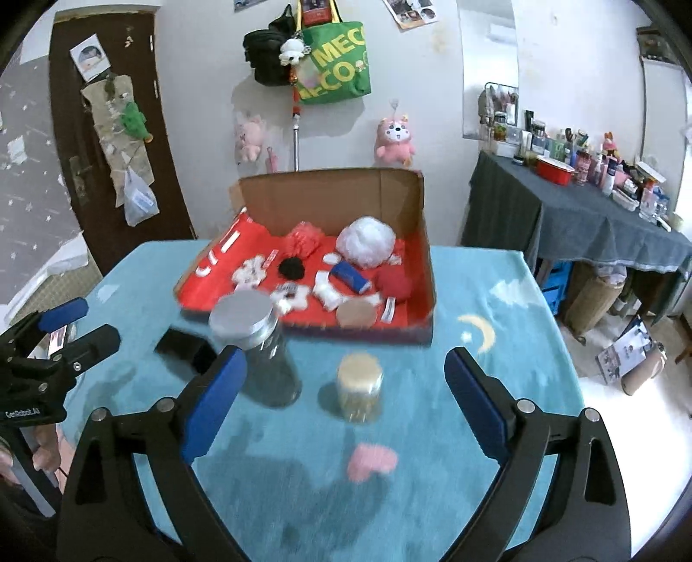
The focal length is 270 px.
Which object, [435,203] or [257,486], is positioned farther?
[435,203]

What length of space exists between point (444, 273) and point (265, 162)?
4.204 ft

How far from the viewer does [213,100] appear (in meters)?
1.147

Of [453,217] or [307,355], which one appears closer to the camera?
[307,355]

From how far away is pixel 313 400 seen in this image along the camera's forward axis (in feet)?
0.869

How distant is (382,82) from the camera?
39.29 inches

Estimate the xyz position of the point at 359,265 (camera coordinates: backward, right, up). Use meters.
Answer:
(-0.432, 0.026, 0.017)

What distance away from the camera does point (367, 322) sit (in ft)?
1.100

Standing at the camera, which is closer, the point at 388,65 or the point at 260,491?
the point at 260,491

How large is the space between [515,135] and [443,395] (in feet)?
4.176

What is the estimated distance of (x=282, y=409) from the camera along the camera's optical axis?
0.257m

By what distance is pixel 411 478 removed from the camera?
18.5 centimetres

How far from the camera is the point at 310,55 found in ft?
2.667

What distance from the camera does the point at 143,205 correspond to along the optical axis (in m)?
1.093

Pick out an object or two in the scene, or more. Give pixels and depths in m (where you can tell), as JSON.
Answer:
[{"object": "cardboard tray", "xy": [426, 277]}, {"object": "teal blanket-covered table", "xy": [498, 346], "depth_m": 0.291}]

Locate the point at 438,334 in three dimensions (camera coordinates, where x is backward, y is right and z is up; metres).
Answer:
(-0.322, 0.121, -0.075)

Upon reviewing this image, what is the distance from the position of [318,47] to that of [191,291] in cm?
104.4

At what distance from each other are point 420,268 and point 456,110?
3.516 feet
